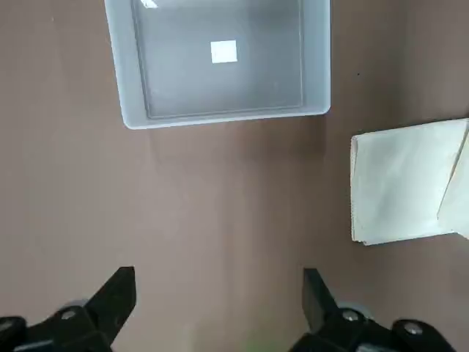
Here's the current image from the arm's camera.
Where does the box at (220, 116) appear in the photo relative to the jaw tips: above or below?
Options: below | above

above

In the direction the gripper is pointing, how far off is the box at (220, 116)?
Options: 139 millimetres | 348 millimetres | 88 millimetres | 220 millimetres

348 millimetres

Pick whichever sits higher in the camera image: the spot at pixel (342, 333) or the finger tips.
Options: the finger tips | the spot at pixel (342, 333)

the finger tips

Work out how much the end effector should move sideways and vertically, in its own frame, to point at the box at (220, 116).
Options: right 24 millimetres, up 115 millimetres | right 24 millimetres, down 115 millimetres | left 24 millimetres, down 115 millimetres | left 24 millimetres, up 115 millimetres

left 24 millimetres, up 115 millimetres

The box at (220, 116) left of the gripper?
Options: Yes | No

Yes

